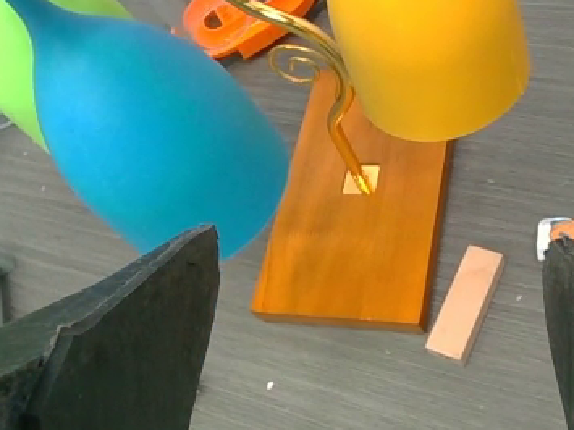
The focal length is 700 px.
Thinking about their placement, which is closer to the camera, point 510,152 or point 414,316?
point 414,316

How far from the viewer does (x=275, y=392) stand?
0.475 meters

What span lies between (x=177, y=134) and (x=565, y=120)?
0.331 m

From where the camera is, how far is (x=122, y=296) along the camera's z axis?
0.108 m

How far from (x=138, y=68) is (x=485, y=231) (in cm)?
29.1

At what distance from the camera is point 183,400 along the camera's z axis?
0.432ft

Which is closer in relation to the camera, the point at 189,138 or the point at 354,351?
the point at 189,138

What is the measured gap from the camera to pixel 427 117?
0.290 m

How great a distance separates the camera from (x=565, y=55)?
51.4 cm

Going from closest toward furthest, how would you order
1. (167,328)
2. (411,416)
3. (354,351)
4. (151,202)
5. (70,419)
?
(70,419) → (167,328) → (151,202) → (411,416) → (354,351)

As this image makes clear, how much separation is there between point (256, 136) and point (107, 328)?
0.202 meters

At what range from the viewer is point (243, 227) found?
1.001 feet

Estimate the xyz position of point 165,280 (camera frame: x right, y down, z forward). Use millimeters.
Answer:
(-20, 11, 121)

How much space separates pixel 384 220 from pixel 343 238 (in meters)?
0.031

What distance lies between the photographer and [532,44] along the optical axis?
53.2 centimetres

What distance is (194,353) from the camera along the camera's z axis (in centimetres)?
13.8

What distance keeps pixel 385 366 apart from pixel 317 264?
83mm

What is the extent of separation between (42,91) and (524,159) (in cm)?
34.0

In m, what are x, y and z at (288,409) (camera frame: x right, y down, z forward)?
(0.003, 0.125, 0.465)

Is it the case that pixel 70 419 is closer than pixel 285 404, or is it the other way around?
pixel 70 419

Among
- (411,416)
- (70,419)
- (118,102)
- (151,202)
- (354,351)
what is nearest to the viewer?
(70,419)

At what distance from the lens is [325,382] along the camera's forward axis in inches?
18.27

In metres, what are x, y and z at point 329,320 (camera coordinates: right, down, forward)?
(0.030, 0.070, 0.473)
